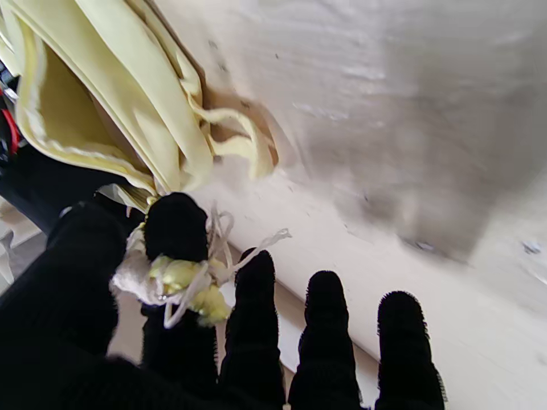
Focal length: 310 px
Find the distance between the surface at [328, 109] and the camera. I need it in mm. about 131 mm
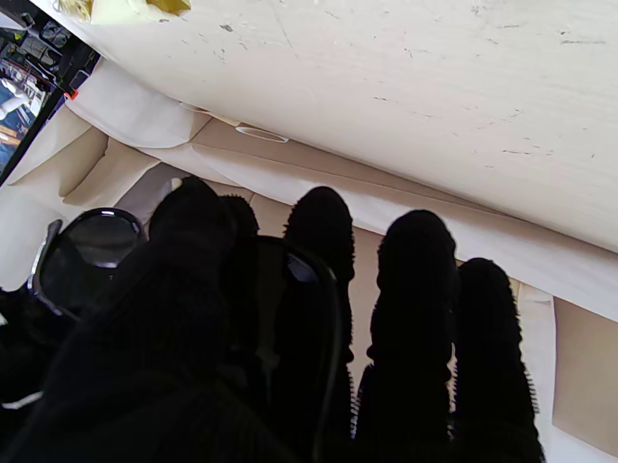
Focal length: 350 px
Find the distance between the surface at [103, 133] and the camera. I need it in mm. about 774 mm
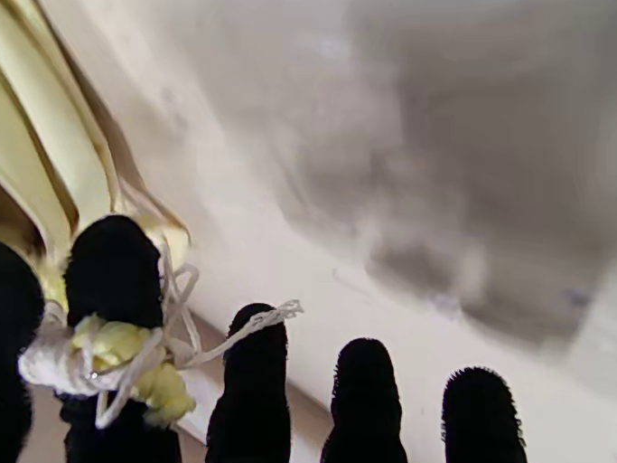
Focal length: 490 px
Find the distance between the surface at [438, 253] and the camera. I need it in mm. about 143 mm
